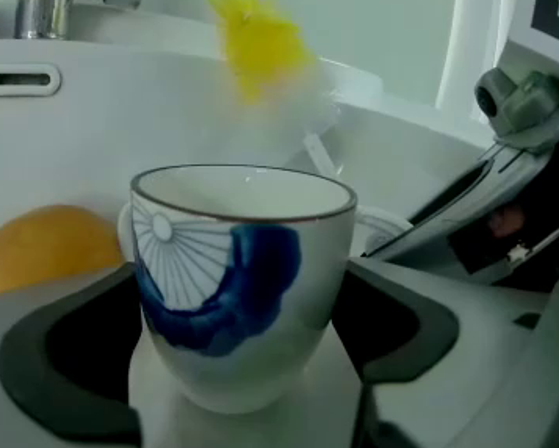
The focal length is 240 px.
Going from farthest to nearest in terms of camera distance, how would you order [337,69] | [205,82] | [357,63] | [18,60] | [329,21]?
[357,63] > [329,21] > [337,69] > [205,82] > [18,60]

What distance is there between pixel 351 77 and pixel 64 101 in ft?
1.35

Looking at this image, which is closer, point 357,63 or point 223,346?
point 223,346

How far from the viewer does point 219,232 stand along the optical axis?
7.0 cm

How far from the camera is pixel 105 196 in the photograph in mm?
123

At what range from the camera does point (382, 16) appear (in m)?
0.48

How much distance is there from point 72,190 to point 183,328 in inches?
4.08

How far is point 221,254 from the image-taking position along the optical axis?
7.3cm

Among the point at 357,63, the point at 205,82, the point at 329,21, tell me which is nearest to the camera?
the point at 205,82

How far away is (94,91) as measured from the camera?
0.10 metres

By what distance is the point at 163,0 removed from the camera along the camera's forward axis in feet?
0.73

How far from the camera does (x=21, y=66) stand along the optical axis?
0.201ft

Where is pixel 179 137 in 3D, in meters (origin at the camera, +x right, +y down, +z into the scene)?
(-0.069, -0.058, 0.145)

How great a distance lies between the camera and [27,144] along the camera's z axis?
0.08 m

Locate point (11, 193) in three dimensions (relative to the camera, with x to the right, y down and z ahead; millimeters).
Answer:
(-149, -5, 84)

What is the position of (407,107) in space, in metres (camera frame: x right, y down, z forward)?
(0.234, -0.188, 0.368)

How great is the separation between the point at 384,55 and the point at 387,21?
0.10 metres

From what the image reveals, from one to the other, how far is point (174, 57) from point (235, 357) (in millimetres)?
178

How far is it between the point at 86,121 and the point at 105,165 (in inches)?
1.18

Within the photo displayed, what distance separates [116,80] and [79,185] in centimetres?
7.1

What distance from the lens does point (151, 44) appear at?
14.8 cm

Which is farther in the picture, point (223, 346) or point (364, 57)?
point (364, 57)

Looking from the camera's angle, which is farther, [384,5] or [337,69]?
[384,5]
